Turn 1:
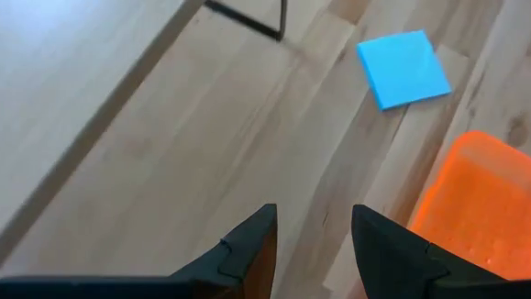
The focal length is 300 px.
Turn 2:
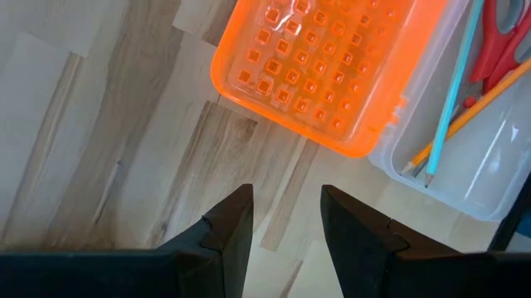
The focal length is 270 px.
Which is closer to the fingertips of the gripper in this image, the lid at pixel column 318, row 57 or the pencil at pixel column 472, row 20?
the lid
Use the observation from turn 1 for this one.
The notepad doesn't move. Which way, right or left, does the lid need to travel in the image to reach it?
left
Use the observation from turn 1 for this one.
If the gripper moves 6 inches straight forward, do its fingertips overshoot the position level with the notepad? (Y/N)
N
